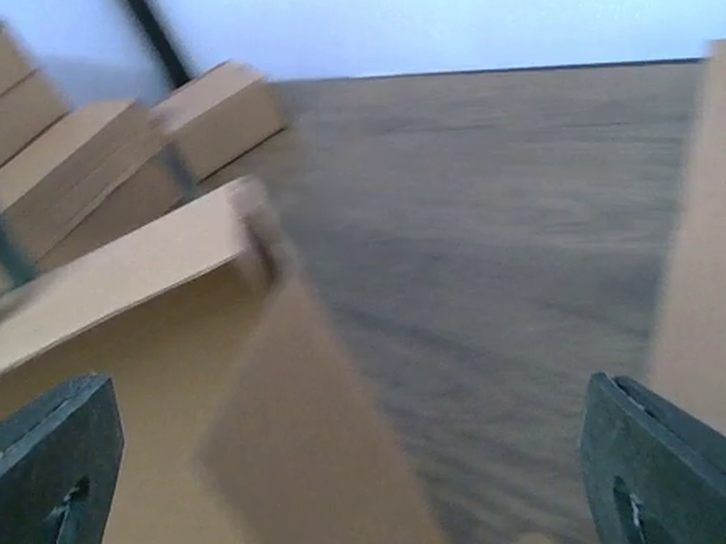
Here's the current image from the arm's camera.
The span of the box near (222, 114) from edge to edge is 11.1 cm.
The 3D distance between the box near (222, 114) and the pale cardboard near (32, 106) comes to 18.7 cm.
